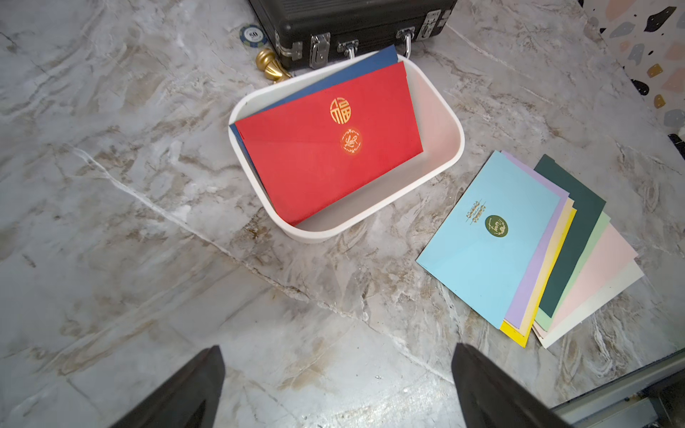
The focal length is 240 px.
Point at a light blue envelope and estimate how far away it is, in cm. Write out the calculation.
Location: (492, 244)
Endpoints: (453, 208), (528, 262)
Apparent size = √((528 - 453)² + (262 - 208)²) = 92 px
Actual size ≈ 11.8 cm
Distance from the camera = focal length × actual size / apparent size = 240 × 11.8 / 92 = 30.8 cm
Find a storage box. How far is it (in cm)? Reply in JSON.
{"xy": [441, 122], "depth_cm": 29.5}
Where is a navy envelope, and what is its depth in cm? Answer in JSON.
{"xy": [370, 62], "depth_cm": 27.4}
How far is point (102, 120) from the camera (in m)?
0.269
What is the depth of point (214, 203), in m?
0.265
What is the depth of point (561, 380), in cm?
28.0
